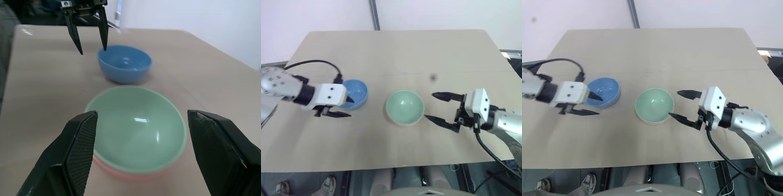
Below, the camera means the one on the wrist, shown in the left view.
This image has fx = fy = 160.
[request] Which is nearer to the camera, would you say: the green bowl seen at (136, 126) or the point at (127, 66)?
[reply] green bowl seen at (136, 126)
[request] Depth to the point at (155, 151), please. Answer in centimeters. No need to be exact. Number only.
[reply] 25
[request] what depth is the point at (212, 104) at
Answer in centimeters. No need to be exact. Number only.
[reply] 38
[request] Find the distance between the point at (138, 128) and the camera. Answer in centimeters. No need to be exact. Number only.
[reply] 28
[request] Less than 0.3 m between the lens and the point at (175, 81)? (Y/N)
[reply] N
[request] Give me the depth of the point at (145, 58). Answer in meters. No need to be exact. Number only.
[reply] 0.42
